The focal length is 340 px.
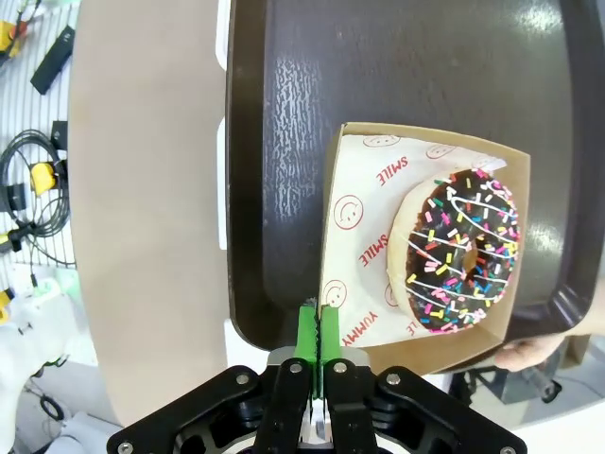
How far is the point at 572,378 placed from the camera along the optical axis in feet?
4.191

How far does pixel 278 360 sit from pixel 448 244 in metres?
0.102

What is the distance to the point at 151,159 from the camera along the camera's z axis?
16.64 inches

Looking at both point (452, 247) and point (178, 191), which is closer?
point (452, 247)

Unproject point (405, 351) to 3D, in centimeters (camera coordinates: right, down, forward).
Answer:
(6.1, 7.0, 19.3)

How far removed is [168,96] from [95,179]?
161 millimetres

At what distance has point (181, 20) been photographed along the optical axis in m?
0.380

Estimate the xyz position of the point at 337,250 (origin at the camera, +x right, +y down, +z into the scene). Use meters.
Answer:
(0.016, 0.008, 0.167)

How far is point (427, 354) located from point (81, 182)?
19.37 inches

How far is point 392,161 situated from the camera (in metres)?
0.167

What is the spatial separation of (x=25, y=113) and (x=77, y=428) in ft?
6.128

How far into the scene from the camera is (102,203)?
437 millimetres

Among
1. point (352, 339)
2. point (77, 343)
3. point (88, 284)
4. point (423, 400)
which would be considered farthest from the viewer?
point (77, 343)

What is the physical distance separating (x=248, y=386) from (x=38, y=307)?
0.676 meters

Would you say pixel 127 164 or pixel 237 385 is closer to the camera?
pixel 237 385

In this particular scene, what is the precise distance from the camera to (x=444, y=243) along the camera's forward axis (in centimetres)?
16.3

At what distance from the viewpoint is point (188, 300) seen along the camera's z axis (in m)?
0.465

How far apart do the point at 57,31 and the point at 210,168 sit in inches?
21.38

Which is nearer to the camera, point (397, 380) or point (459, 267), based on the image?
point (397, 380)

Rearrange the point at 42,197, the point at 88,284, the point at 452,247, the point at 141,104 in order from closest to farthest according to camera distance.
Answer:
1. the point at 452,247
2. the point at 141,104
3. the point at 88,284
4. the point at 42,197

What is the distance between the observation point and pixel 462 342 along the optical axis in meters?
0.207

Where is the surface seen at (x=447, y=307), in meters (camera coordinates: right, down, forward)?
(0.079, 0.040, 0.173)

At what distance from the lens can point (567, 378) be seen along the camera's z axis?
127.8 centimetres
